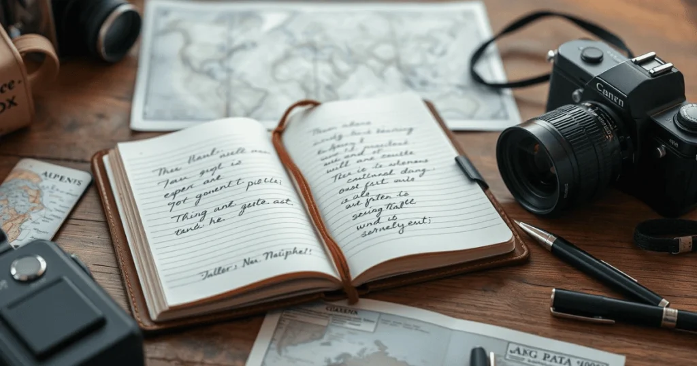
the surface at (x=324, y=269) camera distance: 691 mm.
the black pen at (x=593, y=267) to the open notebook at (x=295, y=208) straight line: 198 mm.
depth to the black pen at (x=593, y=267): 727 mm.
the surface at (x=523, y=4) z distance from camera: 1012 mm.
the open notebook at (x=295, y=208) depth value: 734 mm.
